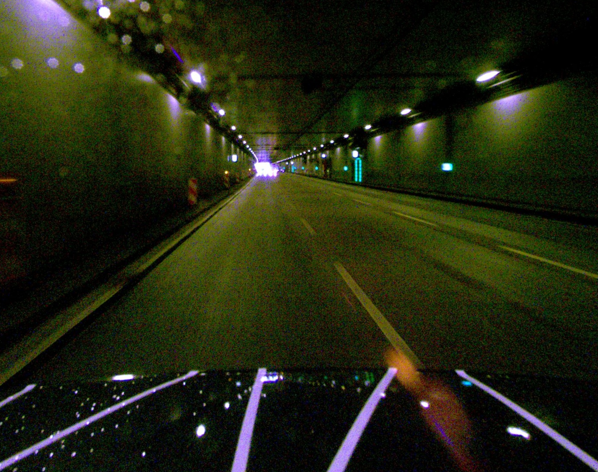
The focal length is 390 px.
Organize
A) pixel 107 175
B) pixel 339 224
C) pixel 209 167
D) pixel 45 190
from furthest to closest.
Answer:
pixel 209 167 → pixel 339 224 → pixel 107 175 → pixel 45 190

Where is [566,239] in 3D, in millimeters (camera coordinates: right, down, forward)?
(6053, 11, 9546)

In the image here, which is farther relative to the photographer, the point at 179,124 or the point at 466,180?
the point at 466,180

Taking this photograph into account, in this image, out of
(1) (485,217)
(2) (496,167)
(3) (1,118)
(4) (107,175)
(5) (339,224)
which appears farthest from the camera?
(2) (496,167)

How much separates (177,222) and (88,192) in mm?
4714

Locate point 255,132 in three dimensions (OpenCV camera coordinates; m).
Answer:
(-4.19, -9.86, 35.60)

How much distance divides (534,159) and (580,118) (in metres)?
2.31

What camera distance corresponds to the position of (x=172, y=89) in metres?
12.7

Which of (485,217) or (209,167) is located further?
(209,167)

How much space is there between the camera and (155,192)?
37.0 ft

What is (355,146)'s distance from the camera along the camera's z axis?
118 feet

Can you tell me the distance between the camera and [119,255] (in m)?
7.21

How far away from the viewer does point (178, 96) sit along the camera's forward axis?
1363 centimetres

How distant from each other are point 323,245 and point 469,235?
395 centimetres

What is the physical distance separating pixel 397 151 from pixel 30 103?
81.7 ft

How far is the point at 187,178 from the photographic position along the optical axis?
1574cm

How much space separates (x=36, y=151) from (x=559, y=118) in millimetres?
14132

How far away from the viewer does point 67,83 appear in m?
5.85

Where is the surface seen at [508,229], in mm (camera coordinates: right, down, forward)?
(5692, -255, 11279)

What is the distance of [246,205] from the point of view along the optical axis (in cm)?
1826

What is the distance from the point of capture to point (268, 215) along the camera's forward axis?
46.5ft

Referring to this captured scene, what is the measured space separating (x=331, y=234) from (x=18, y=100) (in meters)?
7.65

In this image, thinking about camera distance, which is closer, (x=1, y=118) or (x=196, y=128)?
(x=1, y=118)
